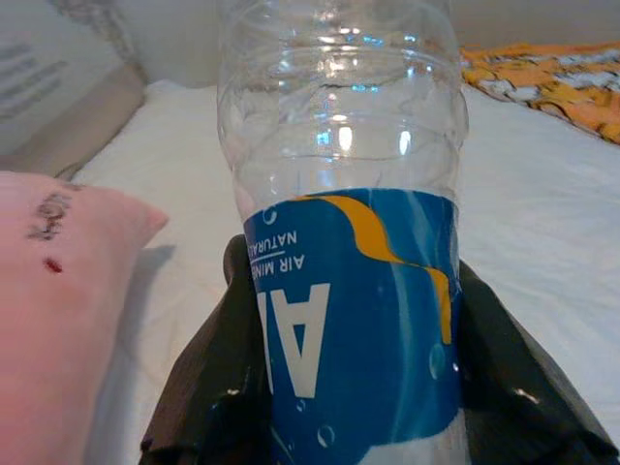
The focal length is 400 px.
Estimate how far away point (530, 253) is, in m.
0.38
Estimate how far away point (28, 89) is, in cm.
55.8
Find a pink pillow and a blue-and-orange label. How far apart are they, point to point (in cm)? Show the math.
Pink pillow: pixel (72, 239), depth ≈ 24.8 cm
Blue-and-orange label: pixel (354, 265), depth ≈ 6.0 cm
Offset across the image ≈ 15.8 cm
Depth offset = 24.8 − 6.0 = 18.8 cm
Distance = √(offset across the image² + depth offset²) = √(15.8² + 18.8²) = 24.6 cm
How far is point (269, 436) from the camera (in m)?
0.06
